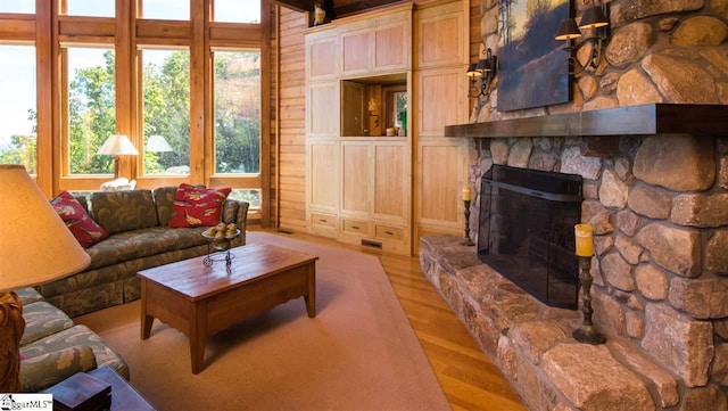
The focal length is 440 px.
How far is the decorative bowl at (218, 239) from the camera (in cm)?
288.7
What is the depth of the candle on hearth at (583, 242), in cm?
214.1
